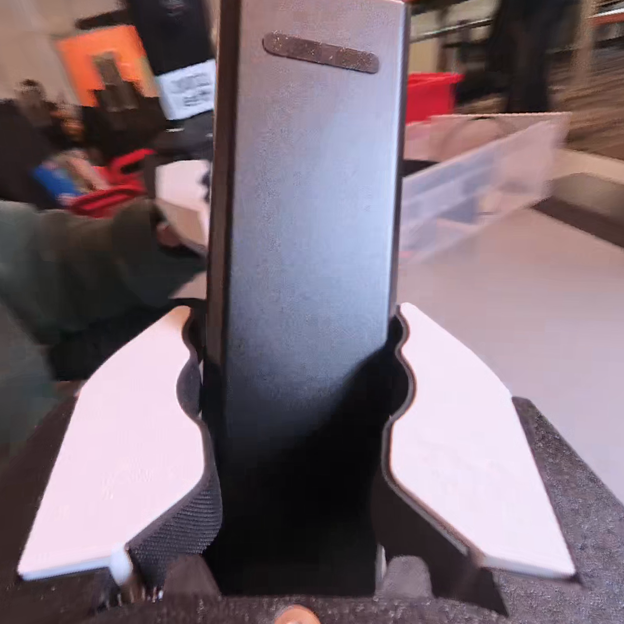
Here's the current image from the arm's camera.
Query: Does the gap between the lens and the spot at pixel (68,42) exceed 2 m? Answer in JSON.
Result: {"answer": true}
Query: Camera distance of the spot at pixel (260,108)? I need it in metres. Answer in JSON.
Result: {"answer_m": 0.104}
Query: What distance is the spot at pixel (360,61) from the camera at? I need it in metres. Answer in JSON.
Result: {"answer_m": 0.111}
Query: Along the viewing direction, how far away is the spot at pixel (355,525)? I need it in metres. Answer in JSON.
Result: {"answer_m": 0.111}
Query: At what distance from the camera does the spot at pixel (343,312) appear? I need it in metres. Answer in JSON.
Result: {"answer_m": 0.110}
Query: Would you say the spot at pixel (404,347) sits under 0.085 m away from the camera? Answer in JSON.
Result: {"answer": false}
Query: Need depth of the spot at pixel (498,389) from the camera. I need it in metres. Answer in JSON.
Result: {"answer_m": 0.093}
